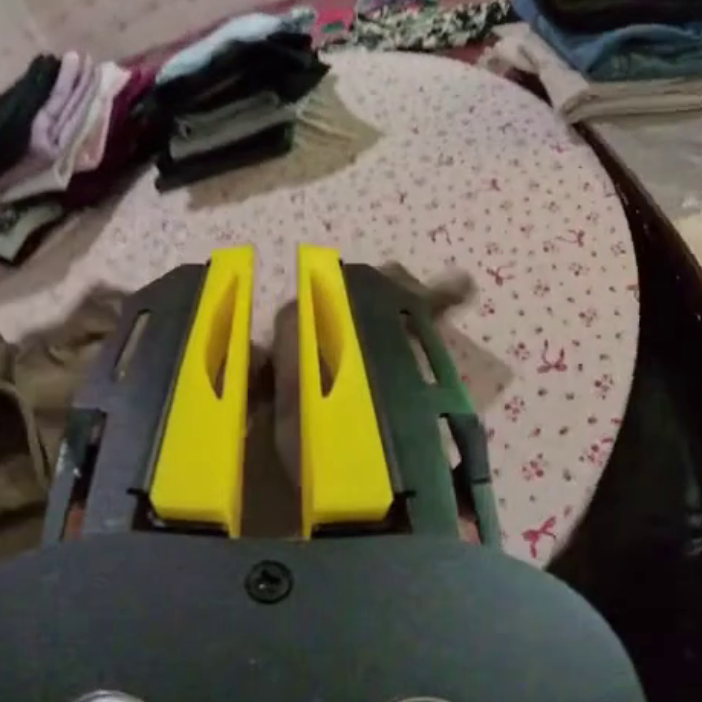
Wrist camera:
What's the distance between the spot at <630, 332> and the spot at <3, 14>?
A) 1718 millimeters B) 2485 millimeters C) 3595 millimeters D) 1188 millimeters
C

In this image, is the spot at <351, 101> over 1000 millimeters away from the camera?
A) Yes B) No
B

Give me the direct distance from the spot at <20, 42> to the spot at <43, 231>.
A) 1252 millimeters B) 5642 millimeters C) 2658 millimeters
C

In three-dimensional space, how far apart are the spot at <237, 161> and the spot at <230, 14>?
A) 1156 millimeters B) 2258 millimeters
B

